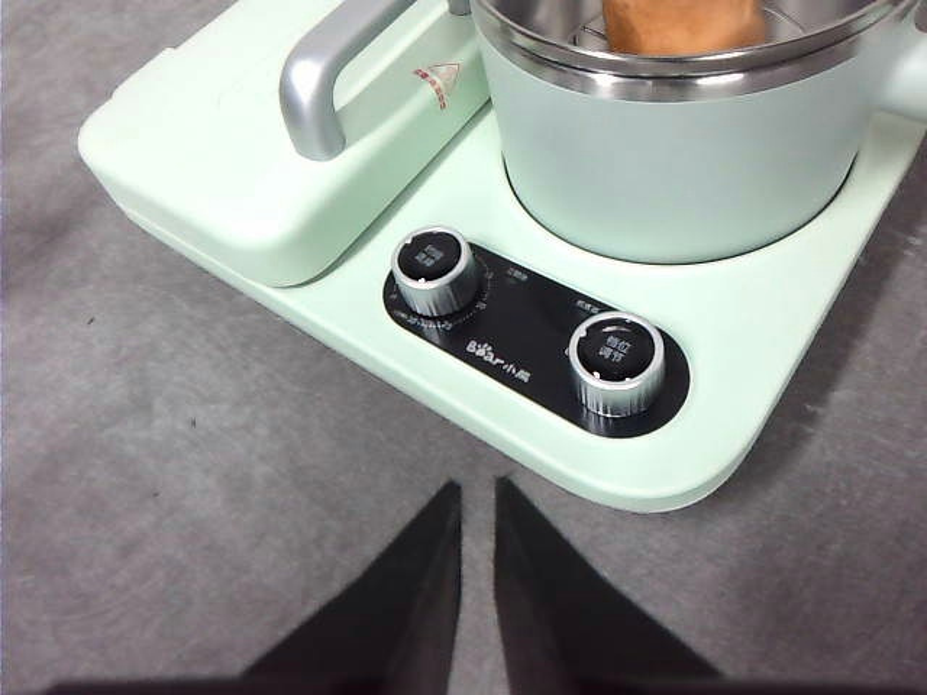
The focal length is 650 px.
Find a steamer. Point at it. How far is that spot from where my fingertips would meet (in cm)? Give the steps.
Where the fingertips would meet: pixel (480, 502), depth ≈ 12.3 cm
Steamer: pixel (695, 159), depth ≈ 21.7 cm
Ahead = object depth - fingertip depth = 21.7 - 12.3 = 9.4 cm
Right of the fingertips ≈ 7.2 cm
Down from the fingertips ≈ -9.1 cm
Total distance = √(ahead² + right² + down²) = √(9.4² + 7.2² + (-9.1)²) = 14.9 cm
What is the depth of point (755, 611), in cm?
24.3
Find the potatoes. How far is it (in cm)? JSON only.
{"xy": [681, 22], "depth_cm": 22.0}
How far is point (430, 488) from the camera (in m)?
0.29
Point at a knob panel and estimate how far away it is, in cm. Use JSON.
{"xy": [536, 333], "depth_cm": 25.6}
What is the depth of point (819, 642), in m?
0.23
